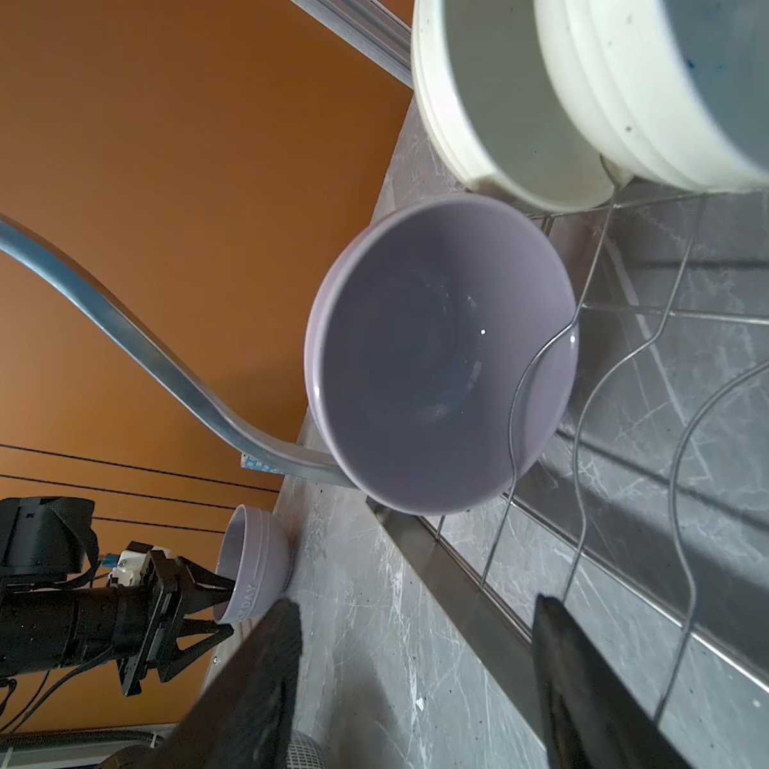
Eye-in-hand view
Relative to the end effector, the bowl @ (x=509, y=142) falls on the right.
The gripper's vertical error to the bowl @ (x=509, y=142), expressed in its own frame, is 3in up.
The forward offset of the bowl @ (x=509, y=142) from the gripper's fingertips along the gripper's axis is 5in.
